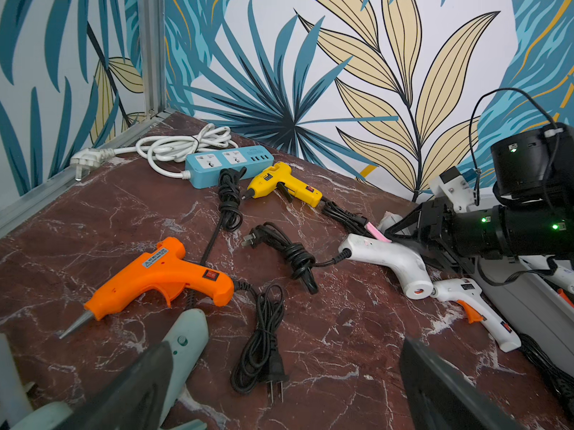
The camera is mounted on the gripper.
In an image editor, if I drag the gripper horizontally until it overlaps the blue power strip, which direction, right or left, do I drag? left
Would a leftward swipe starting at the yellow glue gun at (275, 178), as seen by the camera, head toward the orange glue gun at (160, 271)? yes
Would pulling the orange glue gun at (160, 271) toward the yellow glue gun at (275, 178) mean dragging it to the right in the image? yes
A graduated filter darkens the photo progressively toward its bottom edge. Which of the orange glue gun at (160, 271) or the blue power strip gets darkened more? the orange glue gun
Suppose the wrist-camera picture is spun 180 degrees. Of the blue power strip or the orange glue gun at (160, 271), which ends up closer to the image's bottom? the blue power strip
